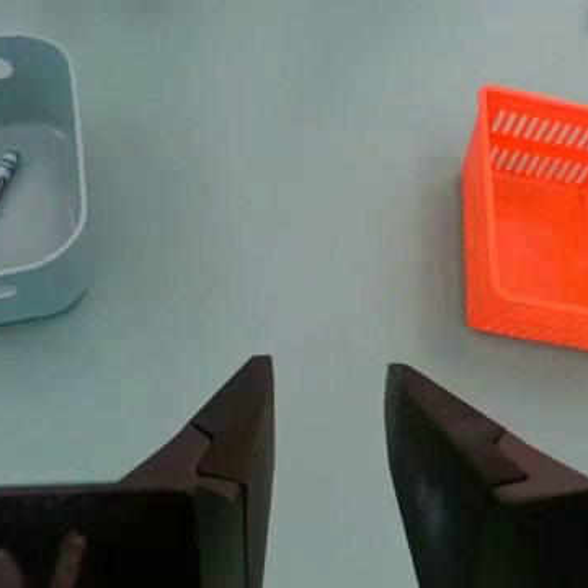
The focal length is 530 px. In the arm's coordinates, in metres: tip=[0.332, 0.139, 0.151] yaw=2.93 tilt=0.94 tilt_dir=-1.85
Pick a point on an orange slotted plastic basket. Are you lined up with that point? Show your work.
Orange slotted plastic basket: pixel (583, 268)
Going straight down, the gripper lands at: (274, 525)
Gap right in the picture ≈ 0.195 m
Gap up in the picture ≈ 0.155 m
Picture right, in the arm's axes = (cos(yaw), sin(yaw)) = (cos(2.93), sin(2.93)) = (-0.978, 0.210)
Picture up, in the arm's axes = (-sin(yaw), cos(yaw)) = (-0.210, -0.978)
Move = gap right × picture right + gap up × picture up = 0.195 × (-0.978, 0.210) + 0.155 × (-0.210, -0.978) = (-0.223, -0.111) m
Goal = tip + move = (0.332, 0.139) + (-0.223, -0.111) = (0.109, 0.028) m
Distance to move = √((-0.223)² + (-0.111)²) = 0.249 m
Lined up (within 0.02 m)? 0.249 ≥ 0.02, so no
